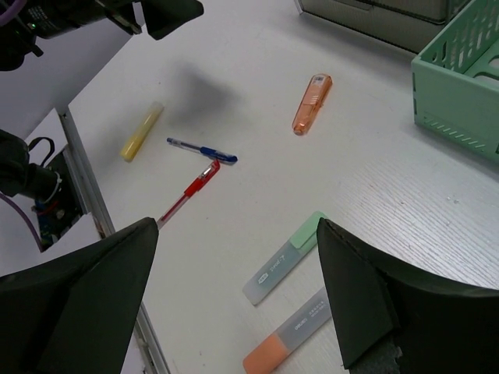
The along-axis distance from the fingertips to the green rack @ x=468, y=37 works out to 202 millimeters.
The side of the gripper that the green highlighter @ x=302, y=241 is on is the right.
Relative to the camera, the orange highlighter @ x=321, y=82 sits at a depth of 386 millimeters.
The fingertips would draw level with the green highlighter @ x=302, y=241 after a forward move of 75 millimeters.
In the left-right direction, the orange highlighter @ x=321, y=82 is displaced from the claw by 96 millimeters right.
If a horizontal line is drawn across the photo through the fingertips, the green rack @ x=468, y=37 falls above it.
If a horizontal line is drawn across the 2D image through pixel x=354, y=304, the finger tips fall above it.
